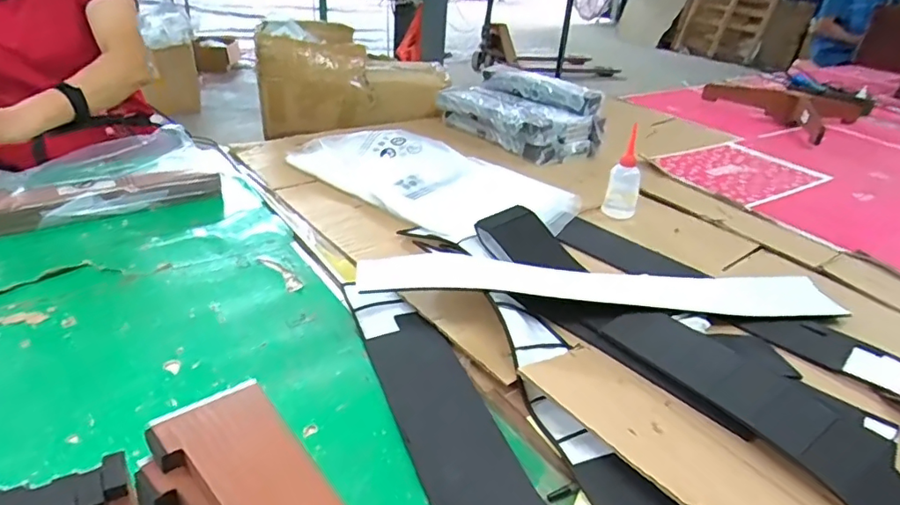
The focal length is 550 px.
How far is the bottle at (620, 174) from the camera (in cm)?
102.0
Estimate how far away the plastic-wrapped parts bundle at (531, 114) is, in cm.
135.4
